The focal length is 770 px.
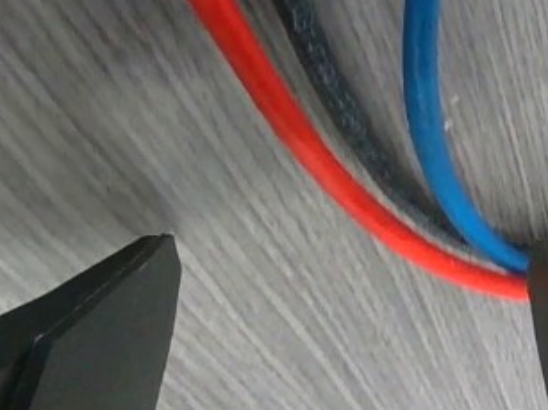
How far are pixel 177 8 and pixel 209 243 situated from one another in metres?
0.054

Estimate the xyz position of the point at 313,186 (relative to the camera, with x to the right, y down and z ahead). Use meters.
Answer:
(0.009, -0.004, 0.164)

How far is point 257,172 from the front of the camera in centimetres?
15.7

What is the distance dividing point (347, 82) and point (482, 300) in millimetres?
95

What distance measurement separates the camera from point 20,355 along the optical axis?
9.5 cm

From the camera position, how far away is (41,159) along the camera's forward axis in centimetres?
13.7

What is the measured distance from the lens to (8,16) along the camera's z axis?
0.120 m

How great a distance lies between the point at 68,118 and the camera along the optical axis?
0.134 metres

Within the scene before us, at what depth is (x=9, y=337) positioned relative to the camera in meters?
0.102

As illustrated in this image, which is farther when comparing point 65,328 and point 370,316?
point 370,316

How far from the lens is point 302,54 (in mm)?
140

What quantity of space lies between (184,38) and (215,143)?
0.024 metres

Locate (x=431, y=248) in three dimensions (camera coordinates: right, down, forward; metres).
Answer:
(0.035, 0.010, 0.168)

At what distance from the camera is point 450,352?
226 mm

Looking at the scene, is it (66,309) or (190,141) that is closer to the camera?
(66,309)

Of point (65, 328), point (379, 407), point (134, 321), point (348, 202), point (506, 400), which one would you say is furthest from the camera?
point (506, 400)

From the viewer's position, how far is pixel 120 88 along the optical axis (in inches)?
5.27

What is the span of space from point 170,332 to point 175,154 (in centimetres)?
3.4

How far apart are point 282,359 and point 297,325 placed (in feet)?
0.039

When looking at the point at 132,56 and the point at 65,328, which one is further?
the point at 132,56

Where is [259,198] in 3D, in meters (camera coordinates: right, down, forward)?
(-0.003, -0.001, 0.161)

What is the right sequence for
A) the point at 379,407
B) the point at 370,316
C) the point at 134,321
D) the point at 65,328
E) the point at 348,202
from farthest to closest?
the point at 379,407 > the point at 370,316 > the point at 348,202 > the point at 134,321 > the point at 65,328

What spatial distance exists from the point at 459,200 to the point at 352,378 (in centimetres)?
7.2
